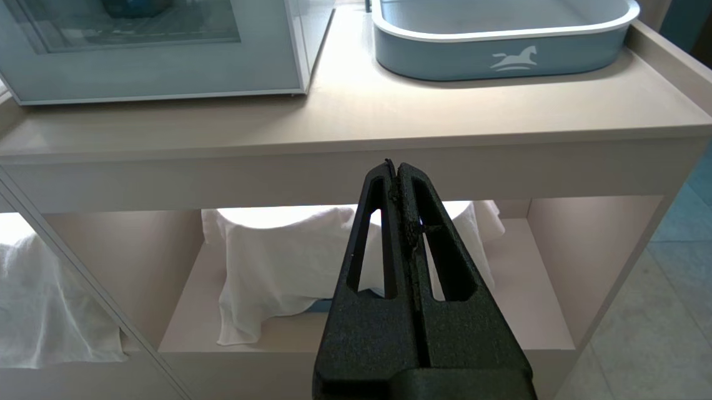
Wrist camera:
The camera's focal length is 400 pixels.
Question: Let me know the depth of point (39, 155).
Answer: approx. 46.6 cm

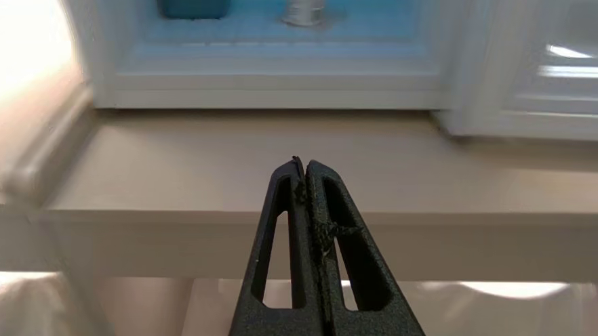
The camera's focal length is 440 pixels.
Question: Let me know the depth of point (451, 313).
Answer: approx. 61.9 cm

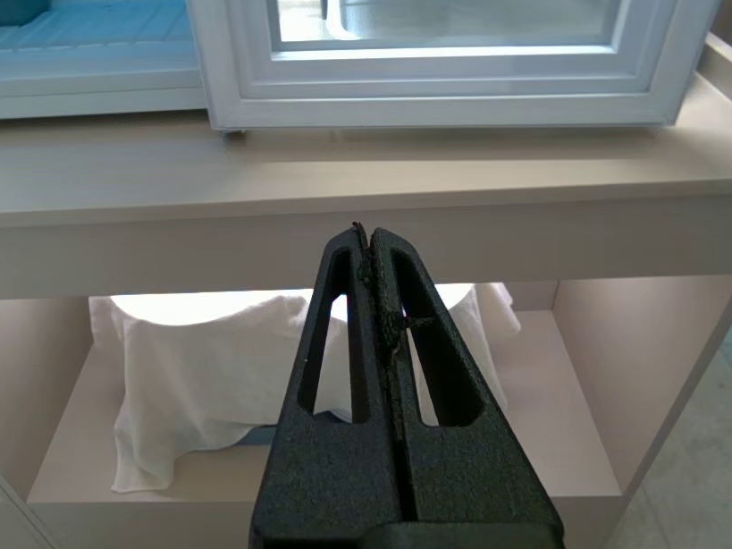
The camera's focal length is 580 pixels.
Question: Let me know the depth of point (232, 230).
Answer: approx. 46.0 cm

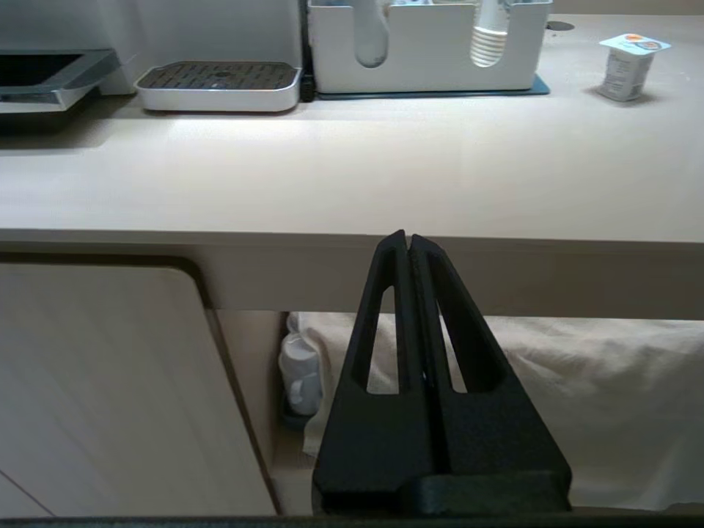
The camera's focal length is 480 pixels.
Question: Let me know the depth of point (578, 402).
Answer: approx. 69.4 cm

